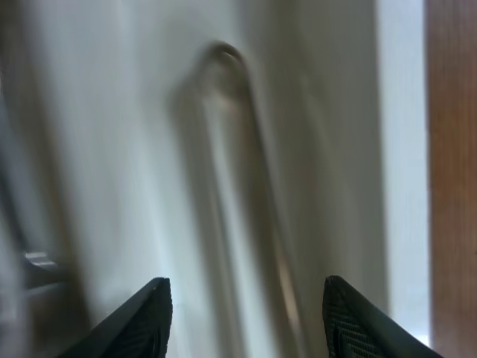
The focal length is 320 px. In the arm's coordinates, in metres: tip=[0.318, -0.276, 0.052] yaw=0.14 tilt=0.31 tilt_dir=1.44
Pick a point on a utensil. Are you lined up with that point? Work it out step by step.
Utensil: at (239, 179)
Spot straight below the gripper: (236, 229)
Error right in the image ~ 0.001 m
Error up in the image ~ 0.024 m
Image right, in the arm's axes = (cos(yaw), sin(yaw)) = (cos(0.14), sin(0.14)) = (0.990, 0.140)
Image up, in the arm's axes = (-sin(yaw), cos(yaw)) = (-0.140, 0.990)
Move = error right * image right + error up * image up = 0.001 * (0.990, 0.140) + 0.024 * (-0.140, 0.990) = (-0.002, 0.024) m
Target = tip + move = (0.318, -0.276) + (-0.002, 0.024) = (0.316, -0.252) m
Distance to move = sqrt((-0.002)**2 + 0.024**2) = 0.024 m
Lined up (within 0.02 m)? 0.024 >= 0.02, so no
